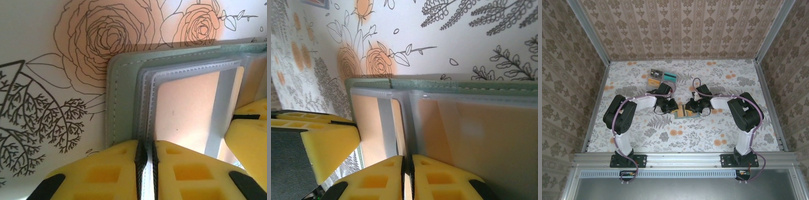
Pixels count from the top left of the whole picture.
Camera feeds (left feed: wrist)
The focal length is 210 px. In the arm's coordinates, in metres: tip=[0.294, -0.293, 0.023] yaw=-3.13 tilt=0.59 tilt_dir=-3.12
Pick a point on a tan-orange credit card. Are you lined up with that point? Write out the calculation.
Tan-orange credit card: at (184, 110)
Where the gripper would land: (146, 149)
Error right in the picture ~ 0.018 m
Error up in the picture ~ 0.015 m
Picture right, in the arm's axes = (cos(yaw), sin(yaw)) = (cos(-3.13), sin(-3.13)) = (-1.000, -0.012)
Picture up, in the arm's axes = (-sin(yaw), cos(yaw)) = (0.012, -1.000)
Move = error right * picture right + error up * picture up = 0.018 * (-1.000, -0.012) + 0.015 * (0.012, -1.000) = (-0.018, -0.015) m
Goal = tip + move = (0.294, -0.293) + (-0.018, -0.015) = (0.276, -0.308) m
Length of the move = sqrt((-0.018)**2 + (-0.015)**2) = 0.023 m
Lined up (within 0.02 m)? 0.023 >= 0.02, so no
